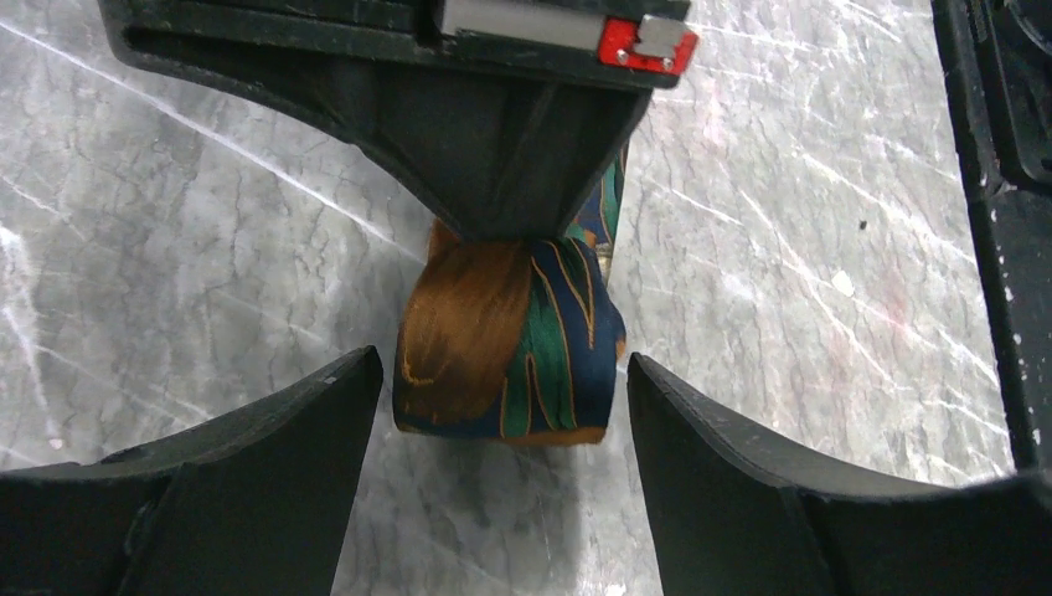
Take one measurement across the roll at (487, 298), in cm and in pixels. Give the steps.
Physical size ≈ 5.0 cm
Edge pixels: (410, 298), (609, 298)
Apparent size = 609 - 410 = 199 px
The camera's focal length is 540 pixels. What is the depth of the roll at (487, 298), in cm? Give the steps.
Distance = focal length · physical size / apparent size = 540 · 5.0 / 199 = 13.6 cm
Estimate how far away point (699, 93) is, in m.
0.228
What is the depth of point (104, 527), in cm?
5.3
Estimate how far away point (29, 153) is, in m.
0.162
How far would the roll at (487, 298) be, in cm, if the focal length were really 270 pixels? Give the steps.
Distance = focal length · physical size / apparent size = 270 · 5.0 / 199 = 6.8 cm
